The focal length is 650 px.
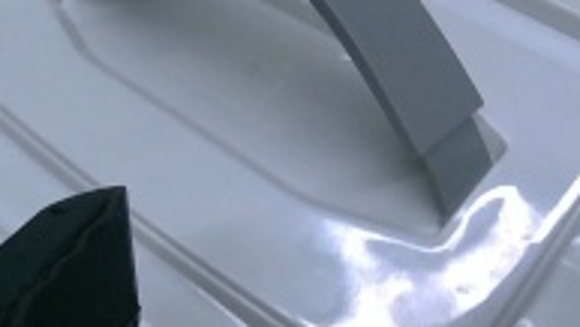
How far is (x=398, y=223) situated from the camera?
14.5cm

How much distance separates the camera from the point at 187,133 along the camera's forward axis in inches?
6.52

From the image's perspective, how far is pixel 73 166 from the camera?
15.6 centimetres

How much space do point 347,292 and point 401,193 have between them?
0.028m

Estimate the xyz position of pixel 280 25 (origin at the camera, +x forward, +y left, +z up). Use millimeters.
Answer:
(183, 2, 38)

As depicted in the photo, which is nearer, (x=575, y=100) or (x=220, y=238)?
(x=220, y=238)

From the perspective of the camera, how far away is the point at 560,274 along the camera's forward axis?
0.132 meters

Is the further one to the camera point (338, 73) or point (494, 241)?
point (338, 73)

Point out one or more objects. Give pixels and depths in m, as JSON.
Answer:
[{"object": "grey arched handle", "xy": [341, 13], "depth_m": 0.134}, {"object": "lid", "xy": [296, 205], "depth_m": 0.150}]

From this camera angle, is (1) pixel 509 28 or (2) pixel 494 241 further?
(1) pixel 509 28

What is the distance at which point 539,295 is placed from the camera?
0.436 ft

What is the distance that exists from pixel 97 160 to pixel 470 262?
0.090 meters

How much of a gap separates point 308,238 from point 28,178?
68 mm

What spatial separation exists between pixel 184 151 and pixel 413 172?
5.5cm

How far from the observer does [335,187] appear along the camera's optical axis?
15.3cm

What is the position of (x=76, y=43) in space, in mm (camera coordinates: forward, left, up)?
(187, 59, 33)

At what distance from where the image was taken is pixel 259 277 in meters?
0.131

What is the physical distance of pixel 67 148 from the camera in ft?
0.533
